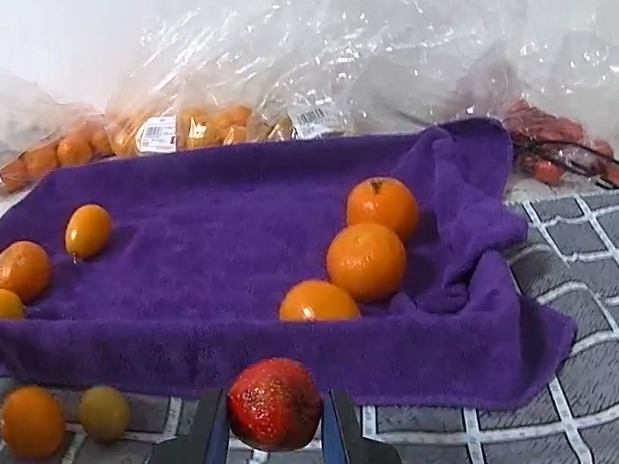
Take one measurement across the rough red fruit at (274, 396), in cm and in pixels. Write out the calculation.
Actual span ≈ 2.4 cm
Endpoints: (274, 358), (274, 451)
Span in pixels = 451 − 358 = 93 px
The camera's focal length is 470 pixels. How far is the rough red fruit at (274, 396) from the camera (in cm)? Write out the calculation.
Distance = focal length × actual span ÷ span in pixels = 470 × 2.4 ÷ 93 = 12.1 cm
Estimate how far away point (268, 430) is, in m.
0.110
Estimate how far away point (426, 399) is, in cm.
18.0
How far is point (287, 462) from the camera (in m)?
0.171
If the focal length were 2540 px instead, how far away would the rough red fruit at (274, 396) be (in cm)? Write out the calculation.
Distance = focal length × actual span ÷ span in pixels = 2540 × 2.4 ÷ 93 = 65.5 cm
